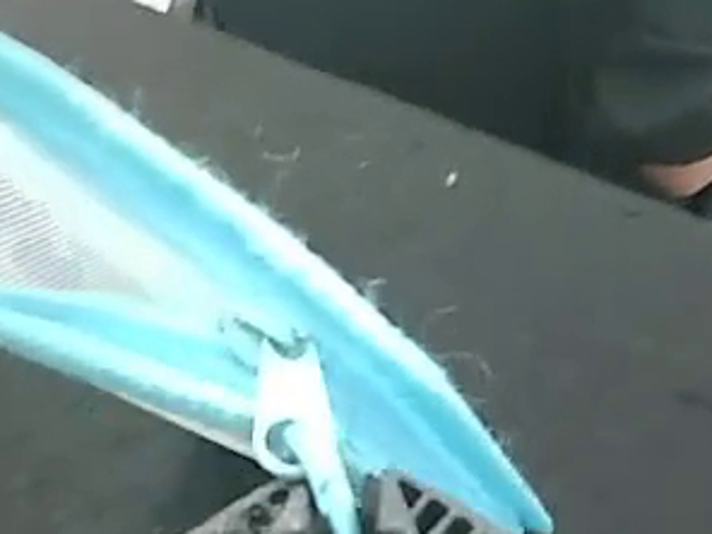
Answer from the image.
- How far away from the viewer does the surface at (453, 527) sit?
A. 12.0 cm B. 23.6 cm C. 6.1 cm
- A
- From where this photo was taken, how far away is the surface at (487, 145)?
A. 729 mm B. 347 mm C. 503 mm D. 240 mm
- C
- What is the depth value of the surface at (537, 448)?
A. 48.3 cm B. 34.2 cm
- B
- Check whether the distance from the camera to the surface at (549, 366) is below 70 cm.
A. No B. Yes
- B
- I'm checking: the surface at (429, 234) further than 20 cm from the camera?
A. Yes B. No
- A
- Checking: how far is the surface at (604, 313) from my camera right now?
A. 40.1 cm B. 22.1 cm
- A
